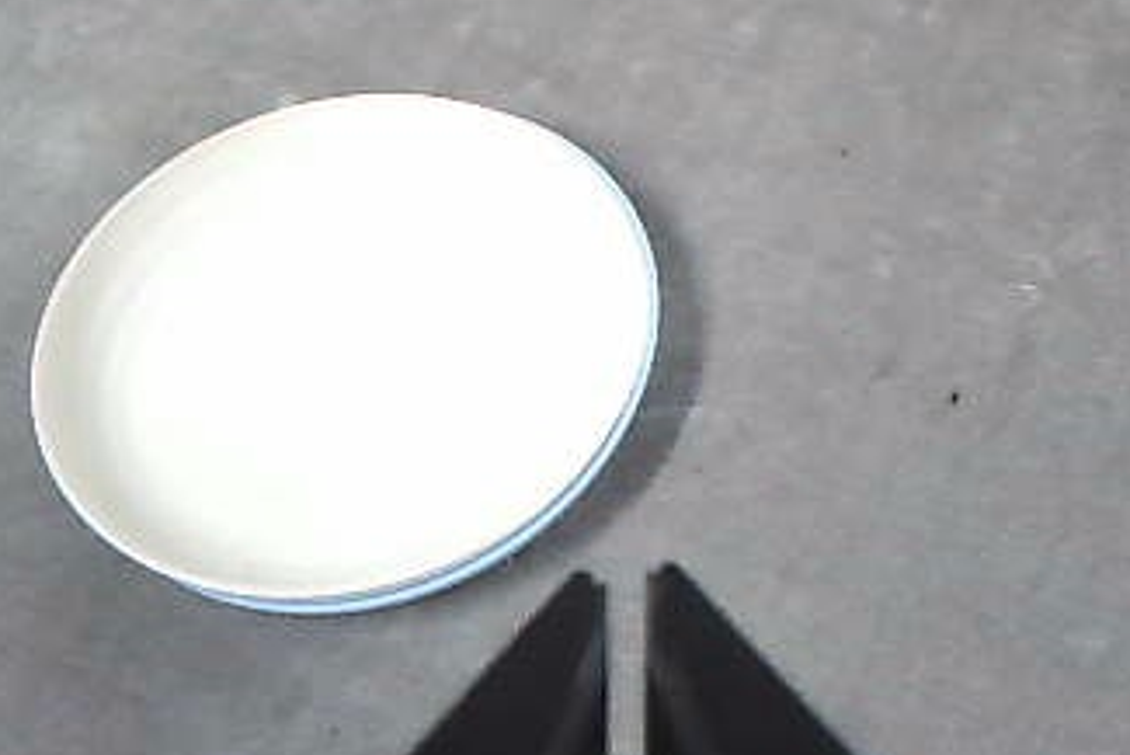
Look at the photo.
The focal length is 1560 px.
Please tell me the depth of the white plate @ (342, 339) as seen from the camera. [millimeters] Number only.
538
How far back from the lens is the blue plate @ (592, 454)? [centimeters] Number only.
48.7
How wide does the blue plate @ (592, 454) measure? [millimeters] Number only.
216
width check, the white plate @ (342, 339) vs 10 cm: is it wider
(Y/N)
Y.
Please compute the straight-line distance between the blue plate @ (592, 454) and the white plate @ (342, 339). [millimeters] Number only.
106
